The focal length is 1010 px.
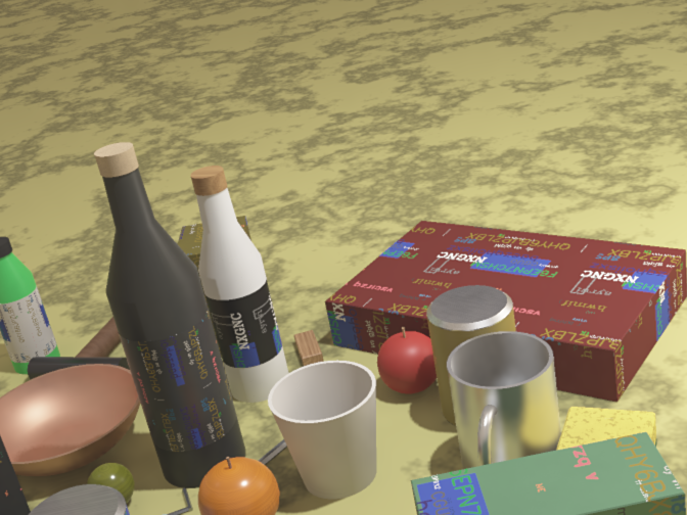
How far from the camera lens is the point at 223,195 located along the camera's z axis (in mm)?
917

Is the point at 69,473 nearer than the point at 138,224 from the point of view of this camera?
No

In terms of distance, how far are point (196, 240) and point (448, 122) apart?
0.696 m

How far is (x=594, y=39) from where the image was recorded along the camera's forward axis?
1.927m

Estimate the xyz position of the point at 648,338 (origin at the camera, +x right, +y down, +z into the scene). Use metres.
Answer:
(0.284, 0.076, 0.932)

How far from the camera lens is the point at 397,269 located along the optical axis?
1.071m

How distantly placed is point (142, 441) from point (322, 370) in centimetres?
21.2

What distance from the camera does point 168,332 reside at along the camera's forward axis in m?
0.817

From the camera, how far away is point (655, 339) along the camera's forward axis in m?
0.950

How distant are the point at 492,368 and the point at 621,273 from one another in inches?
8.37

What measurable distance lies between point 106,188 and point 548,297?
1.394 ft

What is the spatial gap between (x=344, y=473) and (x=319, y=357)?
0.738 ft

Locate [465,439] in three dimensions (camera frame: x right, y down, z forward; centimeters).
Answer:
(9.7, 14.5, 80.2)

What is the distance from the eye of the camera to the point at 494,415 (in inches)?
29.84

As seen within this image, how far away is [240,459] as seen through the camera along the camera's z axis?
81.0 centimetres

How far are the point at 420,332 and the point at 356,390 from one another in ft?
0.464

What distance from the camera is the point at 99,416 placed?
1.007m

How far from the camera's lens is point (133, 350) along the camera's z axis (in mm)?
831

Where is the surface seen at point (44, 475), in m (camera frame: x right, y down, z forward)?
(-0.268, 0.195, 0.914)
